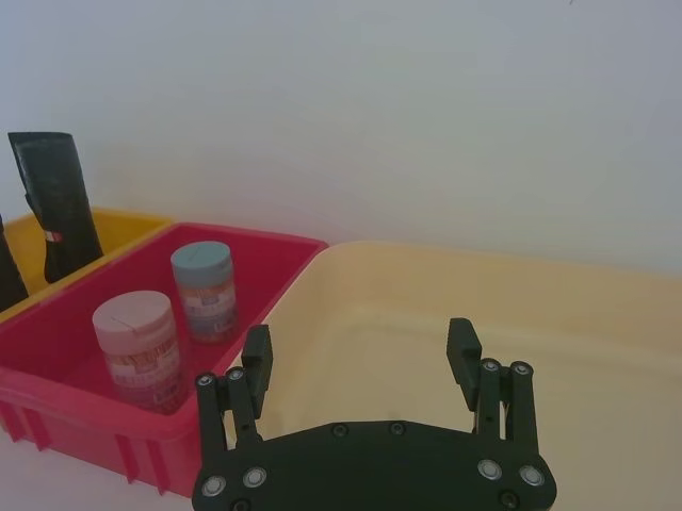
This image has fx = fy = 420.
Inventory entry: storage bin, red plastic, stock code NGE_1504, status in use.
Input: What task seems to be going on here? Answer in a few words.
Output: Sorting items into bins
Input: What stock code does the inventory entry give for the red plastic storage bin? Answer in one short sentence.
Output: The stock code is NGE_1504.
Input: How far is the cream tub at 513,309 from where the picture was taken?
Output: 375 mm
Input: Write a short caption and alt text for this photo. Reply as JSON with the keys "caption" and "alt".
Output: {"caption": "Gripper facing a row of bins", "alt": "A black two-fingered gripper in front of a cream bin, with a red bin holding two lidded jars and a yellow bin holding dark items to the left."}
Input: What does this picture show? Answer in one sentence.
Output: A black gripper points toward an empty-looking cream bin, beside a red bin with two lidded jars and a yellow bin with dark items, against a pale wall.
